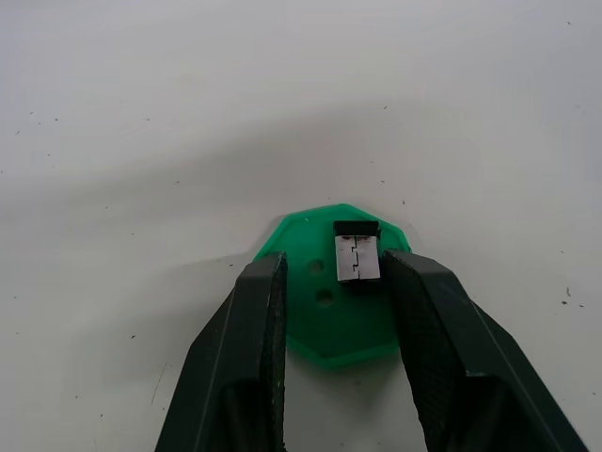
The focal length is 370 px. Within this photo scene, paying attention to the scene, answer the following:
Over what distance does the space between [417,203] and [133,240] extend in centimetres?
9.7

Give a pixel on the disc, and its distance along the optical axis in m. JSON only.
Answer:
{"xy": [331, 304], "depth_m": 0.103}

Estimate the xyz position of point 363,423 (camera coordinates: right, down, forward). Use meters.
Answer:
(0.015, 0.047, 0.089)

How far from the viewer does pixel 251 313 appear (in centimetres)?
6.8

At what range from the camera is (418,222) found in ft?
0.40

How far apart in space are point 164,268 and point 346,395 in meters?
0.07

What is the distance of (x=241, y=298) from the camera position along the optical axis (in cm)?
7.3

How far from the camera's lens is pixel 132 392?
9.9 cm

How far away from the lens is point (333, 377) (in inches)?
3.74

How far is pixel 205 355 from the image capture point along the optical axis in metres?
0.06

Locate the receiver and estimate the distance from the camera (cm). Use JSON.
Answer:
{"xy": [358, 255], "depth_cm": 10.5}

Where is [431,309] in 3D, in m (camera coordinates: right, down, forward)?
(0.024, 0.015, 0.068)

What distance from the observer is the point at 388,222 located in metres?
0.12

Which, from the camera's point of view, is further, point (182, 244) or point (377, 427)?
point (182, 244)

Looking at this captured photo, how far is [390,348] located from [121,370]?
0.242ft

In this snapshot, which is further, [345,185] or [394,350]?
[345,185]

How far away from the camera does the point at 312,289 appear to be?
106 millimetres

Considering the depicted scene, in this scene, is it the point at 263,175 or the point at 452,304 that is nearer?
the point at 452,304

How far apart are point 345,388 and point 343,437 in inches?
0.43
